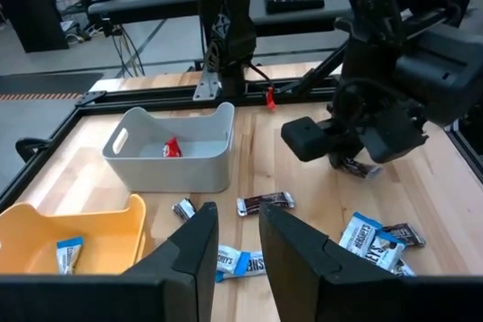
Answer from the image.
Query: I need to line up with the orange basket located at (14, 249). How far sideways (centimeters)? Digits only. Count left as positive.
Result: 27.3
Query: Estimate how much forward motion is left before the fingertips come level with the orange basket. Give it in centimeters. Digits only.
Result: 22.0
Query: by how far is the orange basket above or below the gripper axis in the wrist cam image
Give it in centimeters. Digits only. Use signs: + is up.
Result: -18.2
